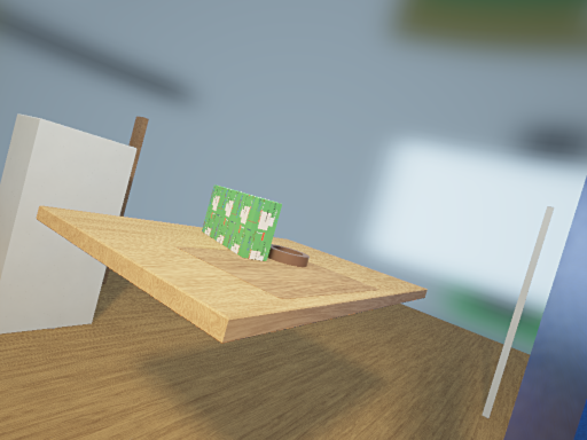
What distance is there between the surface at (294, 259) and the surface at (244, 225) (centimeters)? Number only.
13.8
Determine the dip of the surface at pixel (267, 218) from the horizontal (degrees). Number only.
90
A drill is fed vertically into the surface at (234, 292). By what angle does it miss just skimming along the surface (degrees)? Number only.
90
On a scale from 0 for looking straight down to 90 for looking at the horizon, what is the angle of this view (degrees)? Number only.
88
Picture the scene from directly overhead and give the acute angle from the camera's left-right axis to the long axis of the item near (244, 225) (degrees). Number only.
55
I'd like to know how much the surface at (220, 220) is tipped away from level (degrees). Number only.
90
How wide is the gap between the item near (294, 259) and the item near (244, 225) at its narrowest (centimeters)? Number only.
2.9
